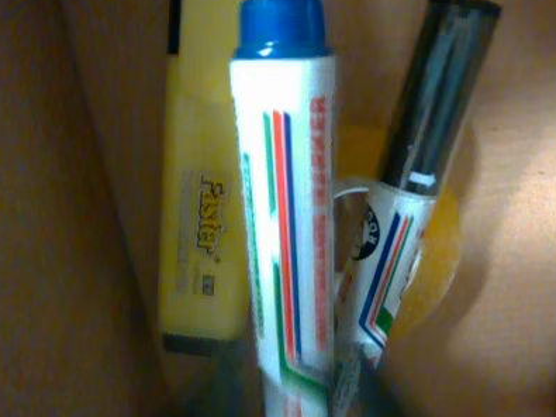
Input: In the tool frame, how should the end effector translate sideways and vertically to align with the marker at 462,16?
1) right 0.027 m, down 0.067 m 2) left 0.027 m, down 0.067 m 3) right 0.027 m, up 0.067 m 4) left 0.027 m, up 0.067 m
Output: 3) right 0.027 m, up 0.067 m
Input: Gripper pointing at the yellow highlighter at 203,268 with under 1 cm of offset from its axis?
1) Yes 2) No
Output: 2) No
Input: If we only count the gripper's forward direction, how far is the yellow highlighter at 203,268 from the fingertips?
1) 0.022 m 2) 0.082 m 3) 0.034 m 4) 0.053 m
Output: 3) 0.034 m
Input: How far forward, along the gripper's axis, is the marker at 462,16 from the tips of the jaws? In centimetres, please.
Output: 0.7 cm
